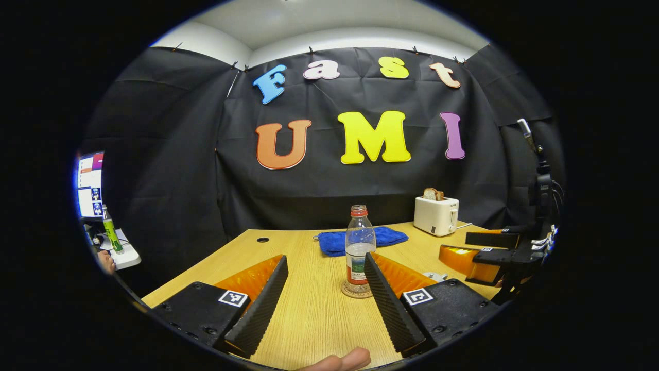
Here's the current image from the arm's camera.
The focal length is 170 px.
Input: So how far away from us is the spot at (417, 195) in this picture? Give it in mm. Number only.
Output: 697
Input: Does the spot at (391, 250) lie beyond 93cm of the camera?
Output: No.
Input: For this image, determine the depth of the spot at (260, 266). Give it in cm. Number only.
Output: 11.3
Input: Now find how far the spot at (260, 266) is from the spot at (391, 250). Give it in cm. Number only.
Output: 47.6
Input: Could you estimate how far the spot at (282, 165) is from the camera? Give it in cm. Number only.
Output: 72.8
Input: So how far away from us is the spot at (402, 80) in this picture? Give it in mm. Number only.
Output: 681
